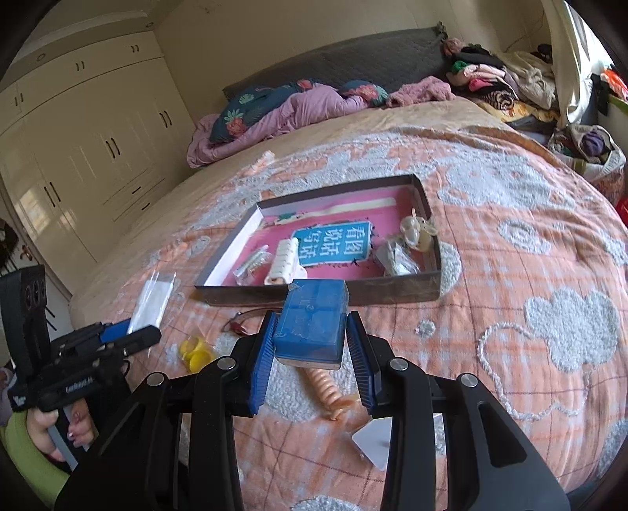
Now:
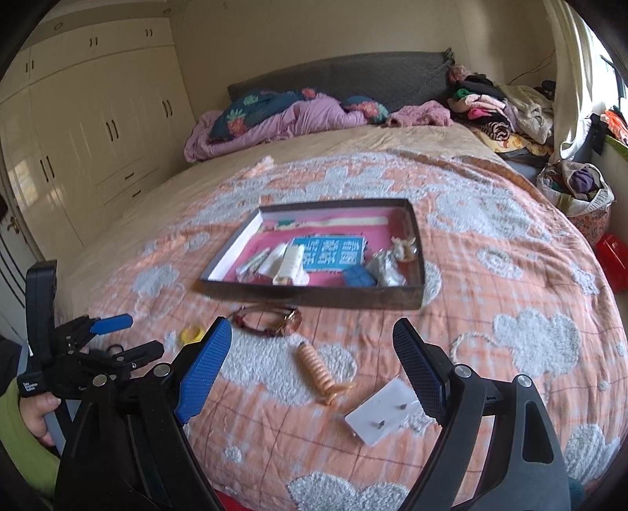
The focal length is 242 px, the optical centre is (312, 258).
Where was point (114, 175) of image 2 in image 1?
[120, 191]
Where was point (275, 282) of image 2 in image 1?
[267, 282]
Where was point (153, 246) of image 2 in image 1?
[157, 256]
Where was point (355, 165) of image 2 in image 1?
[358, 148]
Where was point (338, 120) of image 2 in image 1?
[338, 107]
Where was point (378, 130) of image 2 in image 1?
[379, 112]
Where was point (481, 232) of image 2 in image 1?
[500, 203]
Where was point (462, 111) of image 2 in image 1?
[463, 84]
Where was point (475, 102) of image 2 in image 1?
[475, 73]
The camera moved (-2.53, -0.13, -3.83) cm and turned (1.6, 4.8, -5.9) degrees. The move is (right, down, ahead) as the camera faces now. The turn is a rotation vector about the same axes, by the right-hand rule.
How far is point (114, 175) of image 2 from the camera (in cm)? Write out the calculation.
In image 1: (120, 191)
Lens distortion: too large to triangulate
Estimated depth ~ 159.5 cm
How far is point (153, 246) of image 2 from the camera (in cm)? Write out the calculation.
In image 1: (157, 256)
Lens distortion: too large to triangulate
Estimated depth ~ 54.1 cm
